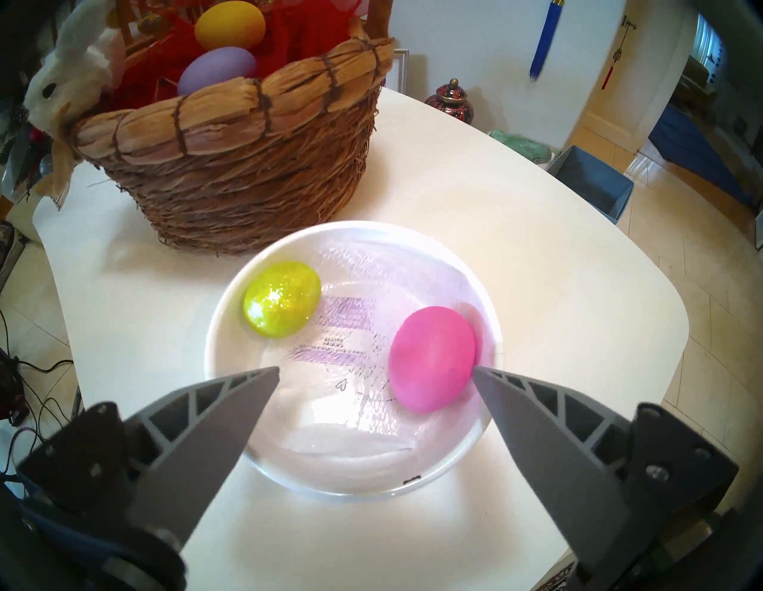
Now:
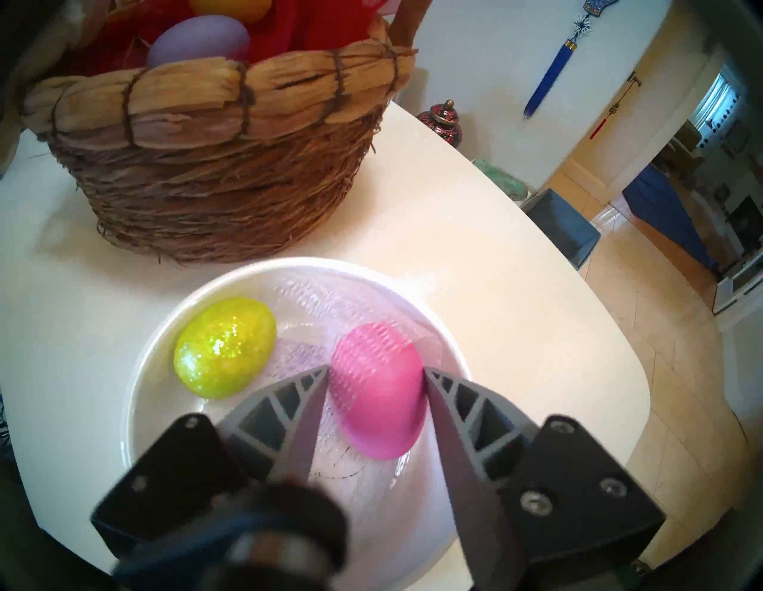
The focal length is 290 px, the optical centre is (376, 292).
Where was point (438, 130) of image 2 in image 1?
[448, 110]
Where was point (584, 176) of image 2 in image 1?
[607, 128]
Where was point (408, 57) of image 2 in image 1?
[386, 45]
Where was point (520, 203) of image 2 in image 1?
[545, 165]
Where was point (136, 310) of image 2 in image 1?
[204, 297]
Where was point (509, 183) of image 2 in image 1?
[530, 148]
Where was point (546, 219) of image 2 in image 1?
[575, 177]
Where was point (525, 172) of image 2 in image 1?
[545, 134]
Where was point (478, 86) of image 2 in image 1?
[479, 60]
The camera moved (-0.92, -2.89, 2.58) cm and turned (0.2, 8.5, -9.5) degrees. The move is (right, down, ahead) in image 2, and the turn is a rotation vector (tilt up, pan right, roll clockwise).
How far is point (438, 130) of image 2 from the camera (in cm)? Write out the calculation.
In image 1: (448, 110)
Lens distortion: too large to triangulate
Estimated depth ≈ 110.2 cm
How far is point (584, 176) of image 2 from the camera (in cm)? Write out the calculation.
In image 1: (607, 128)
Lens distortion: too large to triangulate
Estimated depth ≈ 204.7 cm
